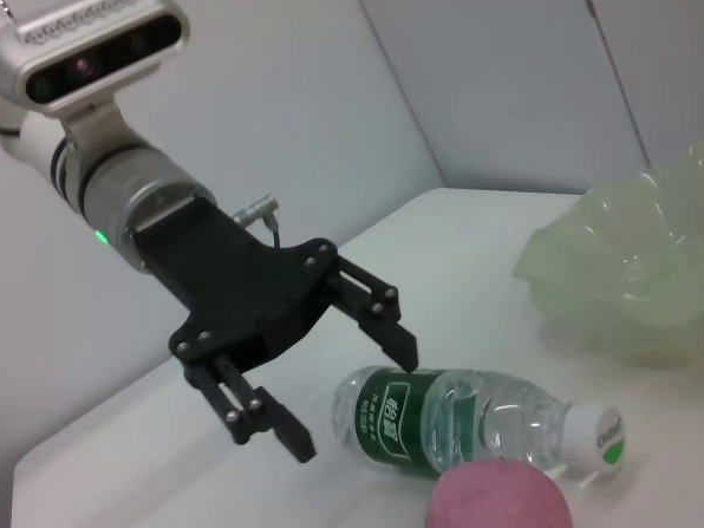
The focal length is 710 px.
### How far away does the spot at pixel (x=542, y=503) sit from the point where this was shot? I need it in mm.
290 mm

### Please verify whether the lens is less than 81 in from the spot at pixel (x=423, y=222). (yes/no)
yes

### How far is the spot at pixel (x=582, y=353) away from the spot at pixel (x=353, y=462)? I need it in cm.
16.9 cm

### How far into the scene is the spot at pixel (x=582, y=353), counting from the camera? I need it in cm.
46.9 cm

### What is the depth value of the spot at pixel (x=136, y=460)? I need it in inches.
25.7 in

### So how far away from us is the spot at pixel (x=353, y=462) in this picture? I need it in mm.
485 mm

